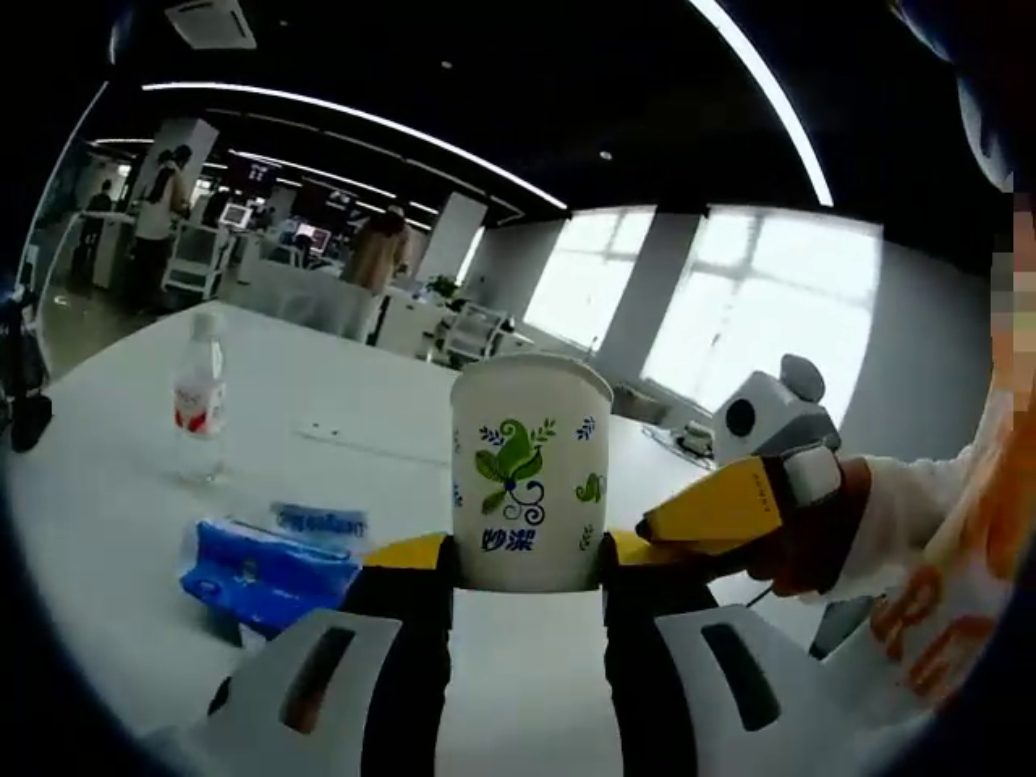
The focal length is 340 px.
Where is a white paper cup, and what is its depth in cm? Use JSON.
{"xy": [528, 467], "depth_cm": 9.4}
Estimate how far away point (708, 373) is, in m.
2.424
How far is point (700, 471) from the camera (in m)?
1.130
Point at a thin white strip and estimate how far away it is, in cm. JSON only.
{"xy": [365, 442], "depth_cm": 47.1}
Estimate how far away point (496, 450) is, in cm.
9.7
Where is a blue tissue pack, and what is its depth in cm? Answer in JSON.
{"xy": [259, 567], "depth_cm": 16.0}
